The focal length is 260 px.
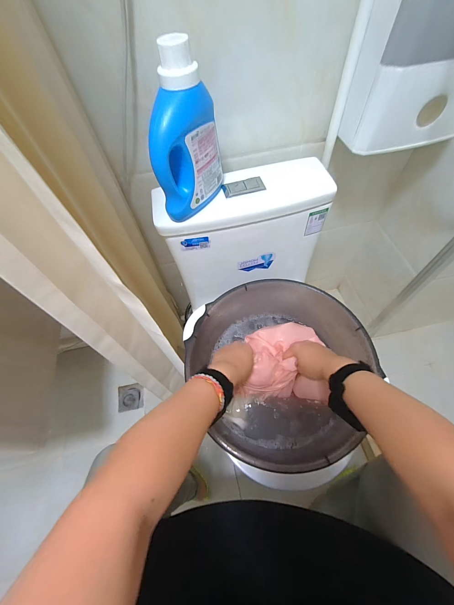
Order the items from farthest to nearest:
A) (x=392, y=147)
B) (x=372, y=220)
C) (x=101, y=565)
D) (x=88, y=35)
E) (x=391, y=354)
(x=391, y=354)
(x=372, y=220)
(x=392, y=147)
(x=88, y=35)
(x=101, y=565)

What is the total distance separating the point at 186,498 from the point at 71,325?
0.579 meters

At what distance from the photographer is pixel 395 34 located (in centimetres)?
37.6

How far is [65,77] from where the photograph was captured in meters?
0.360

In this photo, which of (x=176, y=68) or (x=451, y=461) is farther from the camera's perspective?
(x=176, y=68)

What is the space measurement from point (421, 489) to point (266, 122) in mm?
640

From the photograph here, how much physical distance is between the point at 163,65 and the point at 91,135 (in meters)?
0.162

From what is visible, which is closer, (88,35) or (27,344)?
(88,35)

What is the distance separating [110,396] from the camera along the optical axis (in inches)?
40.94

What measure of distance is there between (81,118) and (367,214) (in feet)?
2.867

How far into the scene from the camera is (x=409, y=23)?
0.362 m

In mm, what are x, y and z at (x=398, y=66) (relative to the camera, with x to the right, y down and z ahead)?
(270, -373, 402)

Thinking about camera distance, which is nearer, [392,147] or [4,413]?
[392,147]

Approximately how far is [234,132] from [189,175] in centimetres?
20.4

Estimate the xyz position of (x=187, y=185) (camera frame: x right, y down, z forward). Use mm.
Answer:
(-67, -199, 436)

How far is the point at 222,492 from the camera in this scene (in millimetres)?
834

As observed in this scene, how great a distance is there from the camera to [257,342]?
58.9 centimetres

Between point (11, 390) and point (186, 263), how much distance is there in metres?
0.626

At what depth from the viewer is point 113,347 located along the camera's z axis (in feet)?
1.660

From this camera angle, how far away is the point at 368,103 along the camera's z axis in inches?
17.82

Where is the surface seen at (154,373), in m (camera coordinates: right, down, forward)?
(-0.177, 0.174, 0.622)

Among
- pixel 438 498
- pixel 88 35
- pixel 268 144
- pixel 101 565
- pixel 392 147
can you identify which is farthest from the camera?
pixel 268 144

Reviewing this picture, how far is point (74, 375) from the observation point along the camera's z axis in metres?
0.970
